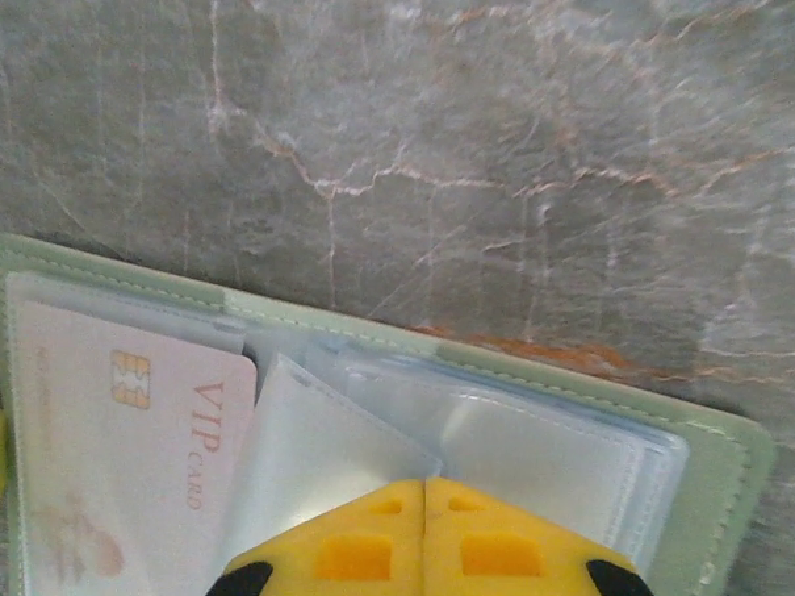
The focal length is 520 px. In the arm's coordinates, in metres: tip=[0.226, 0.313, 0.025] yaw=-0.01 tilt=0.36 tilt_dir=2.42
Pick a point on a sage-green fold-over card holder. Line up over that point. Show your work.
Sage-green fold-over card holder: at (731, 450)
Spot straight below the gripper: (436, 485)
Error right in the picture ≈ 0.052 m
Error up in the picture ≈ 0.012 m
Picture right, in the arm's axes = (cos(yaw), sin(yaw)) = (cos(-0.01), sin(-0.01)) = (1.000, -0.010)
Picture up, in the arm's axes = (-sin(yaw), cos(yaw)) = (0.010, 1.000)
Move = error right × picture right + error up × picture up = 0.052 × (1.000, -0.010) + 0.012 × (0.010, 1.000) = (0.052, 0.011) m
Goal = tip + move = (0.226, 0.313) + (0.052, 0.011) = (0.278, 0.324) m
Length of the move = √(0.052² + 0.011²) = 0.053 m
Lined up before the move (within 0.02 m)? 0.053 ≥ 0.02, so no
